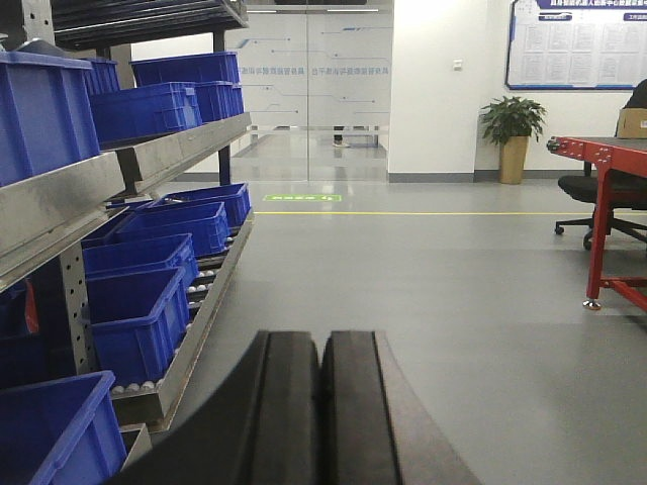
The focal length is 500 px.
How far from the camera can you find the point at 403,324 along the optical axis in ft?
7.382

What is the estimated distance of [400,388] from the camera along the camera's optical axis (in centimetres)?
9.6

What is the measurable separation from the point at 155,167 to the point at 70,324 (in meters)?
0.379

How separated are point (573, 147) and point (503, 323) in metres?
1.051

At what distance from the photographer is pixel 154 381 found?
1.189 m

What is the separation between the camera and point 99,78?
79.27 inches

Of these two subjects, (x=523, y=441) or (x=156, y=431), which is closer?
(x=156, y=431)

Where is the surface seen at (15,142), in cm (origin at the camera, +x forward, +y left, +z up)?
(63.6, 37.8, 9.9)

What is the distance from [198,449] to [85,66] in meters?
0.812

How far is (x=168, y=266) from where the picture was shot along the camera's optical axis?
5.222 ft

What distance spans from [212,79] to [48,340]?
173.6 cm

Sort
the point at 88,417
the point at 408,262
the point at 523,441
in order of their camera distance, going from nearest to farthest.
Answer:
1. the point at 88,417
2. the point at 523,441
3. the point at 408,262

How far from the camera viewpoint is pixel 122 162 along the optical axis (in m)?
1.011

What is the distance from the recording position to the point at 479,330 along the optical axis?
218.5cm

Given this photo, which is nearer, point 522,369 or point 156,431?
point 156,431

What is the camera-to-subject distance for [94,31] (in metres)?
2.222

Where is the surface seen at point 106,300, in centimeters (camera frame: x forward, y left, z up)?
(145.0, 59.9, -23.3)

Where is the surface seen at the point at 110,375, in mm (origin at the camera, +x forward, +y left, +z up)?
(885, 358, -274)

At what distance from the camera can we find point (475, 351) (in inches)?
79.38

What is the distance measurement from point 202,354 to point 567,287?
6.274 feet

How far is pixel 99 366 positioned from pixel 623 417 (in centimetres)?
157.6

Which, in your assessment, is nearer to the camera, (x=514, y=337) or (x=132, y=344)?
(x=132, y=344)

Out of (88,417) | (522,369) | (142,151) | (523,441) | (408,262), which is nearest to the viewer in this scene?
(88,417)
